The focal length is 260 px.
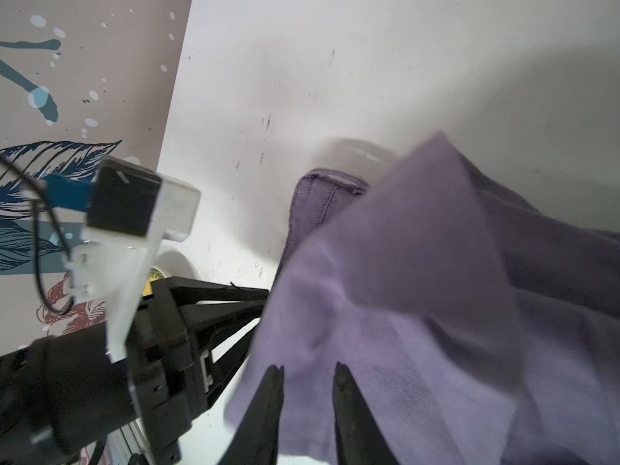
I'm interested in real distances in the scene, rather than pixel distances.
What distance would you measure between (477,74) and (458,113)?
0.082ft

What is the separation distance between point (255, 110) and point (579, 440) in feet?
1.109

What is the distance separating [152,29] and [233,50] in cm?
21.1

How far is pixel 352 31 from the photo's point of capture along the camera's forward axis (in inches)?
9.07

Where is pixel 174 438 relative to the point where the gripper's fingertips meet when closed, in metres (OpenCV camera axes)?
(-0.071, 0.052, 0.041)

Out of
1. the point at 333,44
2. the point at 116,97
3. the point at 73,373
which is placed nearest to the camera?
the point at 73,373

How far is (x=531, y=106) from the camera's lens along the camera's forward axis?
0.521ft

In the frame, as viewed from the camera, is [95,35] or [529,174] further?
[95,35]

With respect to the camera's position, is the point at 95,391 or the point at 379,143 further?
the point at 379,143

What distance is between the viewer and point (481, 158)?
17.3cm

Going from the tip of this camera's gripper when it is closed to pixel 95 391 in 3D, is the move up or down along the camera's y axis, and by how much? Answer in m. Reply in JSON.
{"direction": "down", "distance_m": 0.025}

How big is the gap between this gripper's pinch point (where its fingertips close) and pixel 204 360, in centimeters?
9.2

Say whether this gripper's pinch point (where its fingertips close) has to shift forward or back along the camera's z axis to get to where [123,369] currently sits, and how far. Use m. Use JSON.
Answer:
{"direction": "forward", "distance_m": 0.042}

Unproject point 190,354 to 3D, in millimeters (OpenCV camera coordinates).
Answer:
(-66, 62, 142)

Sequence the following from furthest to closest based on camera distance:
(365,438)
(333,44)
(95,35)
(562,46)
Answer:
1. (95,35)
2. (333,44)
3. (562,46)
4. (365,438)

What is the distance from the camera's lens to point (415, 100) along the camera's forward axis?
7.80 inches

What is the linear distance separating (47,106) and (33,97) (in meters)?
0.015

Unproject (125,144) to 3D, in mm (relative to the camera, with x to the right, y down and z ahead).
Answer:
(-322, -143, 447)

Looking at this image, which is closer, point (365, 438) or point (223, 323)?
point (365, 438)

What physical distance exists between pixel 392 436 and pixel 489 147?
0.604 ft

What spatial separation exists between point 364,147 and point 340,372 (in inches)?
6.95

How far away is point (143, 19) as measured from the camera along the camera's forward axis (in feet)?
1.343

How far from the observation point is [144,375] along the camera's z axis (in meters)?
0.120

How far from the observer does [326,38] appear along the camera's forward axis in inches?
9.70

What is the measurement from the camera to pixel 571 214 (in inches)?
5.81

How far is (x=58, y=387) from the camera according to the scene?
125 millimetres

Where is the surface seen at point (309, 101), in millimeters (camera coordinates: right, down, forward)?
(-1, -120, 255)
